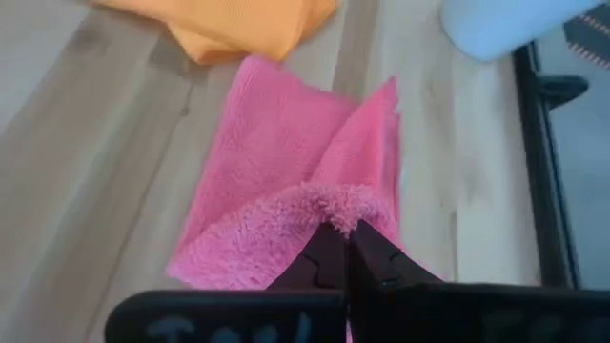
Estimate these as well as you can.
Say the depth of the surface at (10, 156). Its depth is about 6.3 inches.
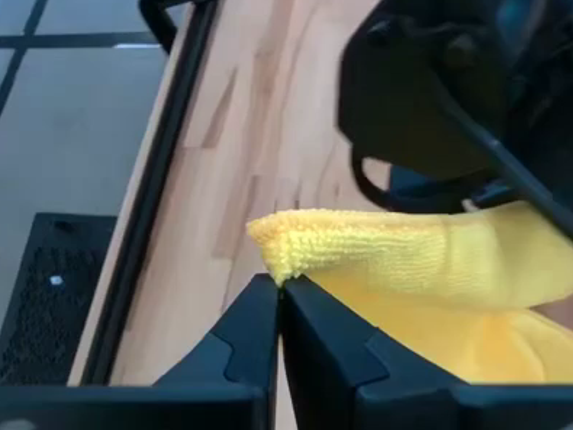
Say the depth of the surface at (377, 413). Its depth is about 2.1 inches.
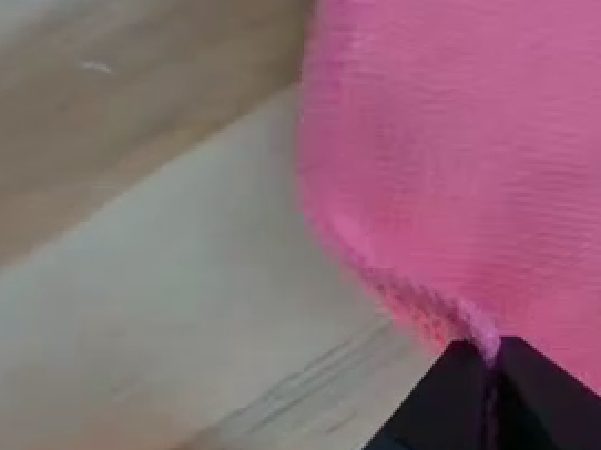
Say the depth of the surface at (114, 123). Its depth is about 4.5 inches.
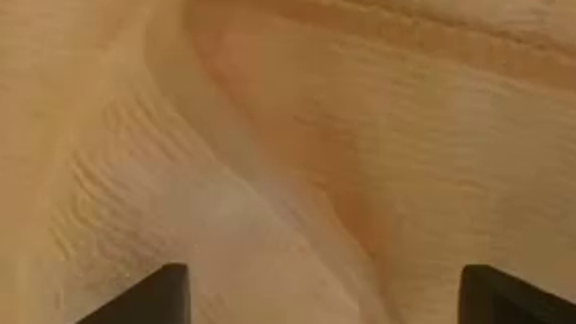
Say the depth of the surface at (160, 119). Its depth is about 4.5 inches.
